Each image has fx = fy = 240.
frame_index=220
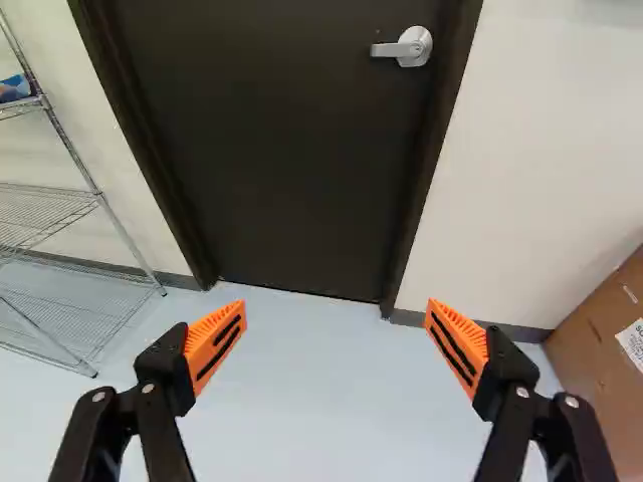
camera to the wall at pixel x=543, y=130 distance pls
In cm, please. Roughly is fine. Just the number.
58

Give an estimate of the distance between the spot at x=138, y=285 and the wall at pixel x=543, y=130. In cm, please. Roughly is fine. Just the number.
176

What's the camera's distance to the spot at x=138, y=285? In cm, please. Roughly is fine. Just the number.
128

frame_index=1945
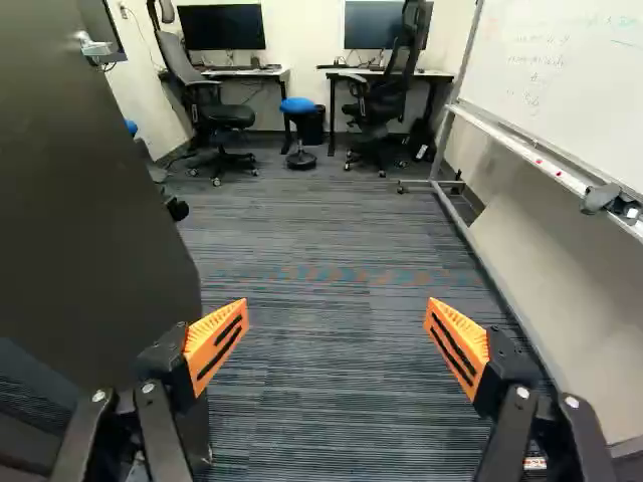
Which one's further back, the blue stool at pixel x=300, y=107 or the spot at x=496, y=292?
blue stool at pixel x=300, y=107

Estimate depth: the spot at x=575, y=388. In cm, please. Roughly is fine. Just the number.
84

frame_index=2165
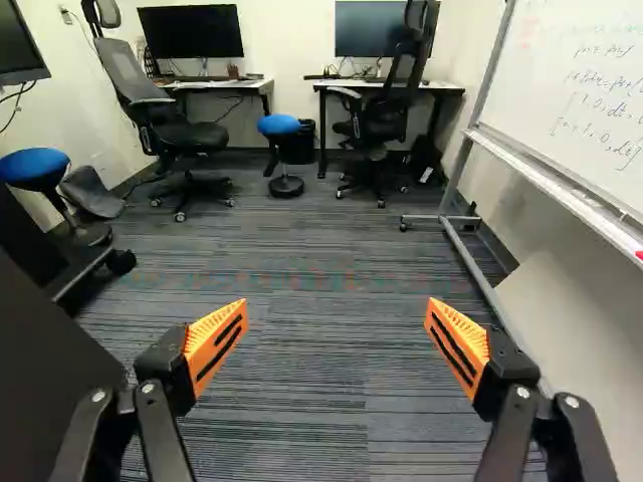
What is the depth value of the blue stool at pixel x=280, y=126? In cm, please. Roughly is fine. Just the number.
170

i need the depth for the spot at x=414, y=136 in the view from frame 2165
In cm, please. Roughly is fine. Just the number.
256

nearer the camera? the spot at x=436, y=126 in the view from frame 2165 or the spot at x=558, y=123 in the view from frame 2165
spot at x=558, y=123 in the view from frame 2165

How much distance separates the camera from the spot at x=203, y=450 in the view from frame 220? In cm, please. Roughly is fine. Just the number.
74

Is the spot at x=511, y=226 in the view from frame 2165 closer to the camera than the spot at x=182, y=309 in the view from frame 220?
no

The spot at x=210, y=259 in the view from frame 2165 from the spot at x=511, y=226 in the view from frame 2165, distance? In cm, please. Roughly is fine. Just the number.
180

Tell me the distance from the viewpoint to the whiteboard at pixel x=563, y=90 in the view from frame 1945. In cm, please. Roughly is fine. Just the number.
83

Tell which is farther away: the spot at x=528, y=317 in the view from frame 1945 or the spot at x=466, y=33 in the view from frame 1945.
spot at x=466, y=33 in the view from frame 1945

